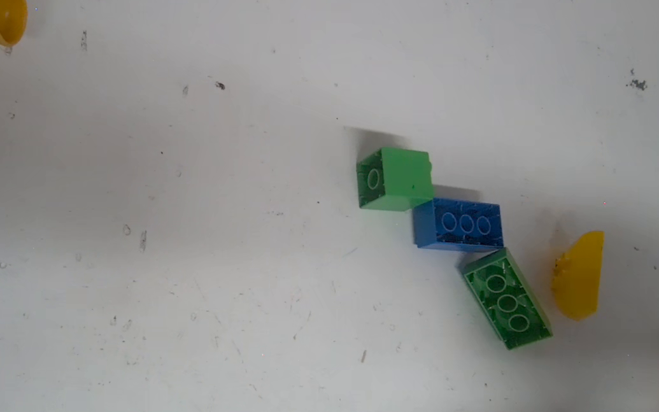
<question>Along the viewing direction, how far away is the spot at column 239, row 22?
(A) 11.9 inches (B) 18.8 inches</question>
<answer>(A)</answer>
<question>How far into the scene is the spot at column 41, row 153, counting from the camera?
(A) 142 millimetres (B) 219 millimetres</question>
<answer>(B)</answer>
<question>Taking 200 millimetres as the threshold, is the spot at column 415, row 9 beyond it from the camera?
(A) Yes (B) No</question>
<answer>(A)</answer>
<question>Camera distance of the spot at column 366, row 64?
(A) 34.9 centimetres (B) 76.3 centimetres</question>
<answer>(A)</answer>
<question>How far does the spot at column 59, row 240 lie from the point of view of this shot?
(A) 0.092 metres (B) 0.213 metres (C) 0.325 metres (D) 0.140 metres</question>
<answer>(B)</answer>
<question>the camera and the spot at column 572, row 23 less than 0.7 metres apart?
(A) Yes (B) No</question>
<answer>(A)</answer>
